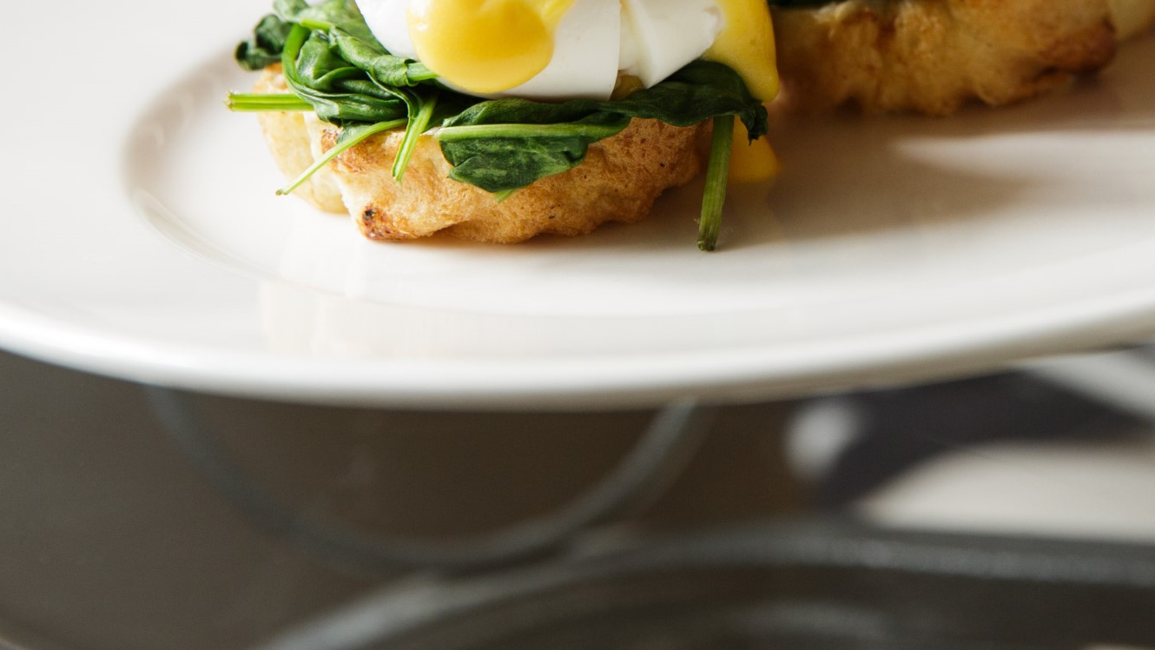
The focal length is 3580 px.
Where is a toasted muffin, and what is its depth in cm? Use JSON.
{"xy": [469, 207], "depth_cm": 52.7}
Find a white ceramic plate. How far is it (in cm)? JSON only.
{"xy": [876, 232], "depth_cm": 52.2}
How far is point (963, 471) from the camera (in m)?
0.459
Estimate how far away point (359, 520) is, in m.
0.461
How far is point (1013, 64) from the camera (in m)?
0.573
